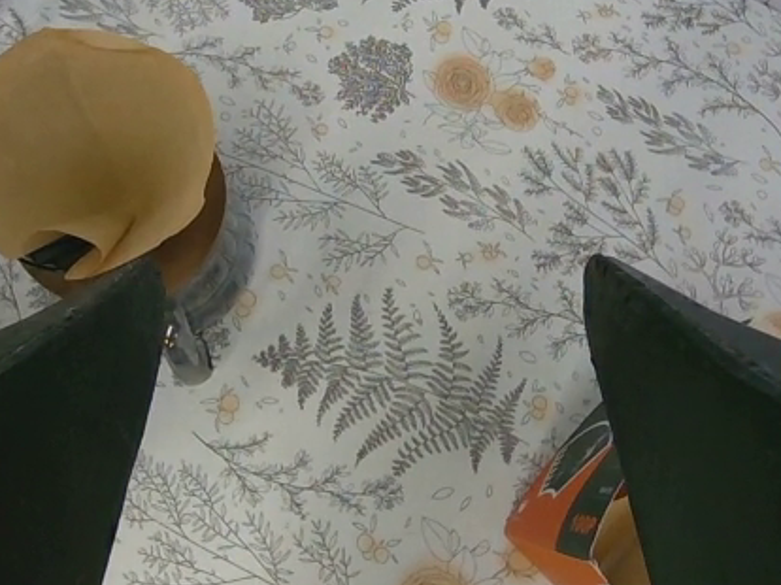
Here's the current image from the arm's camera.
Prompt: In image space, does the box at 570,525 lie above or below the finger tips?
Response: below

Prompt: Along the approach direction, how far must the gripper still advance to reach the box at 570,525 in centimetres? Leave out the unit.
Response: 1.1

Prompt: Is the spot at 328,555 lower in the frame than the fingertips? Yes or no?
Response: yes

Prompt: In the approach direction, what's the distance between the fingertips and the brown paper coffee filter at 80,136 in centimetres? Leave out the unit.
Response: 13.6

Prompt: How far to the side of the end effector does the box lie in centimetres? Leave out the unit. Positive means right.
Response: 8.6

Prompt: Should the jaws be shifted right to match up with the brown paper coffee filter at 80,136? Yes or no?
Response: no

